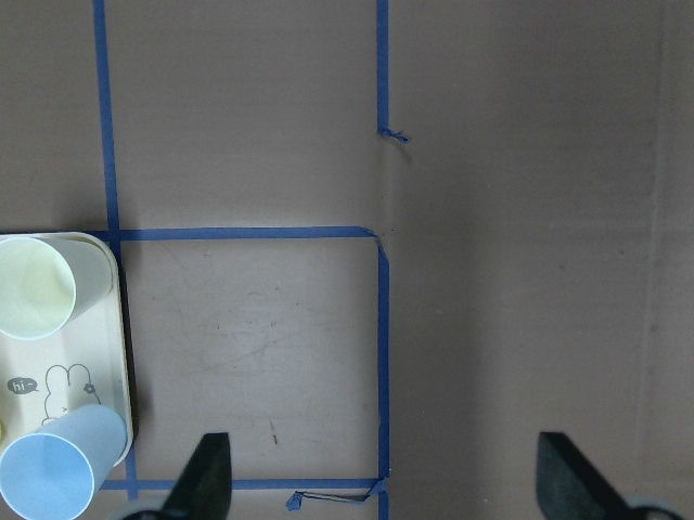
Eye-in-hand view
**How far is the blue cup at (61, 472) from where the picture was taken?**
0.438 m.

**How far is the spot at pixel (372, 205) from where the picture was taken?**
0.443 m.

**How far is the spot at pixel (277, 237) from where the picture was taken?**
0.447 m.

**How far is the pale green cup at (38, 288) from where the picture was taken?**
0.455 m.

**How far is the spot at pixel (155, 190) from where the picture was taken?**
0.443 m.

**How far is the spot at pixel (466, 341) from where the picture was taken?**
0.457 m.

